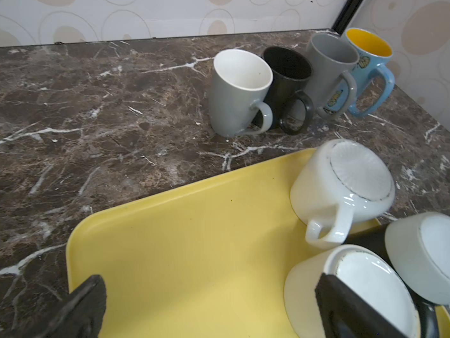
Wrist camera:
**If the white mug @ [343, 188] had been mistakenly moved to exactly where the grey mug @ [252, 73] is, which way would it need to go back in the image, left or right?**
Right.

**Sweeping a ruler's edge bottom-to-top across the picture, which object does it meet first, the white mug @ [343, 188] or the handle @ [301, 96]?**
The white mug.

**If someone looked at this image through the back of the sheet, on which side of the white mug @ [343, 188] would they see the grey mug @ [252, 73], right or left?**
Right.

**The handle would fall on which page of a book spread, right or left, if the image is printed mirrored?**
Left.

